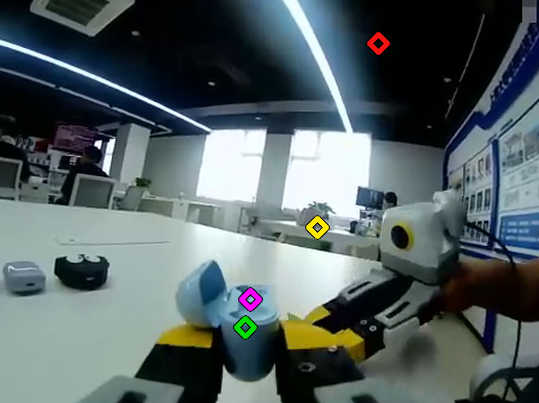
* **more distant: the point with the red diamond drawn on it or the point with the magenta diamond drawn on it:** point with the red diamond drawn on it
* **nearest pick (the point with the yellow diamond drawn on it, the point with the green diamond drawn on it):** point with the green diamond drawn on it
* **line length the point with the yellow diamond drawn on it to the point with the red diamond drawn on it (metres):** 2.18
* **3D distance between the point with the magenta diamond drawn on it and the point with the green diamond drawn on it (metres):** 0.02
